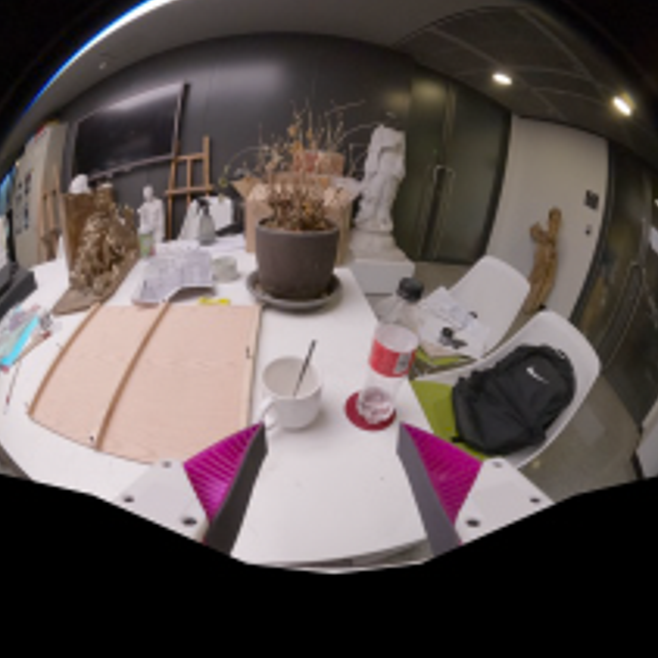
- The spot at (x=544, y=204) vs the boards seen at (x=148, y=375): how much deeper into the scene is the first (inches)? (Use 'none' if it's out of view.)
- 71.7 inches.
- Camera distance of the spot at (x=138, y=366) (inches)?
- 18.1 inches.
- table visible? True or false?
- True.
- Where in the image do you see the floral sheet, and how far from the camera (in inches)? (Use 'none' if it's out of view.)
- none
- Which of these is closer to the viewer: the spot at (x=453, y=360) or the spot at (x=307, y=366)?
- The spot at (x=307, y=366).
